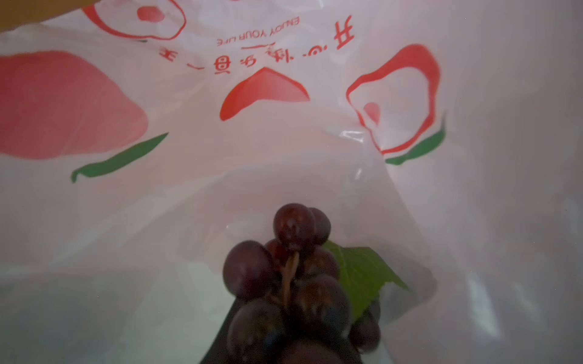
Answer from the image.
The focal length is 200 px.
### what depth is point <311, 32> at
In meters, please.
0.181

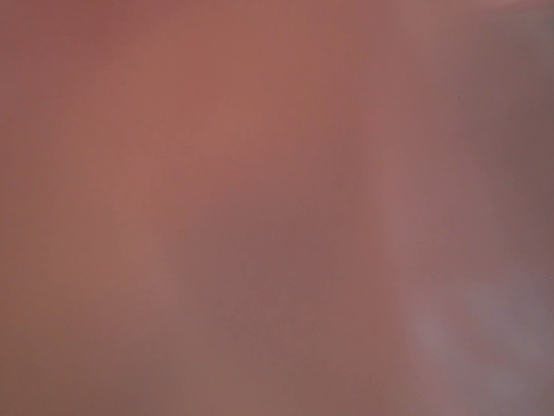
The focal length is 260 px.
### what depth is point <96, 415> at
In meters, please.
0.045

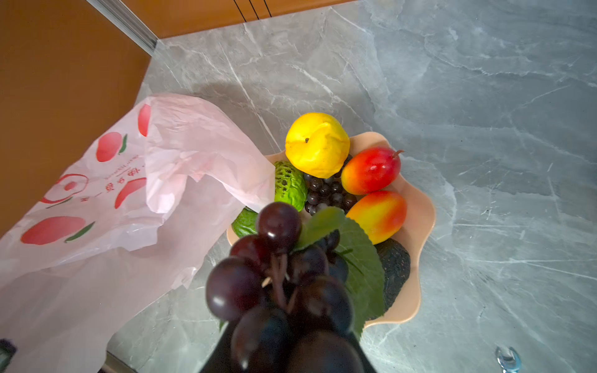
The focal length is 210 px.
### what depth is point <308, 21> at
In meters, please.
0.438

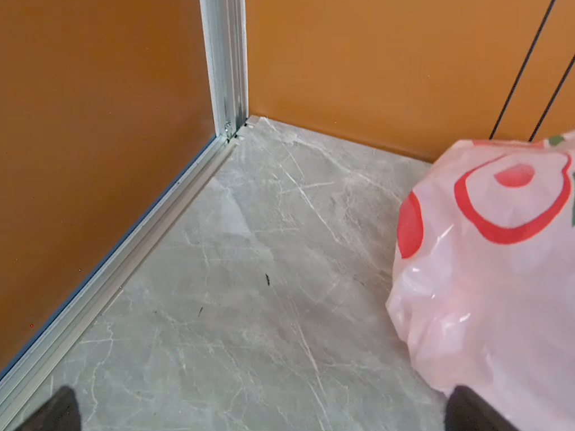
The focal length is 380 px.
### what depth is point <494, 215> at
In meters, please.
0.223

